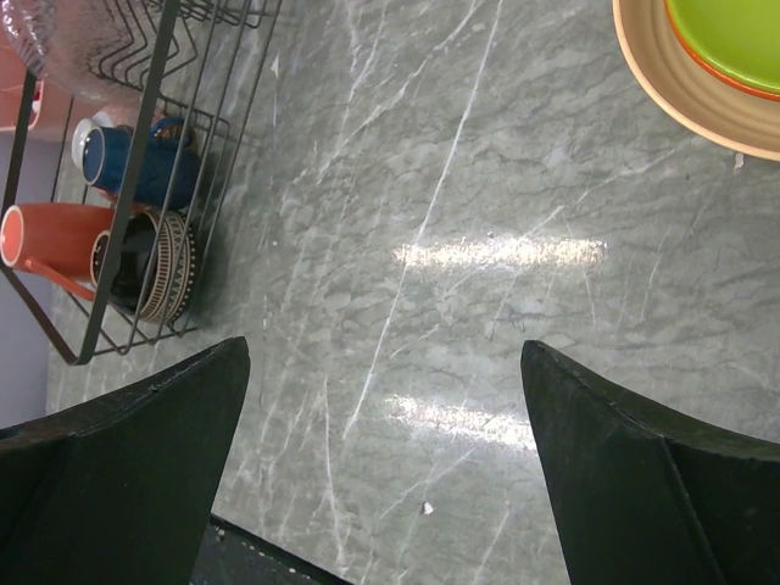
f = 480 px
Q1. I need the 3D location of the orange mug in the camera's coordinate frame (x right, y down, z forward). What is it in cm?
A1. (-32.8, -4.8, 44.1)

Q2. In cm, what are the coordinates of the small dark blue cup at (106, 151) in a camera-aligned frame (x right, y down, z forward) whose origin is the gripper's fingertip point?
A2. (-23.4, -13.2, 23.8)

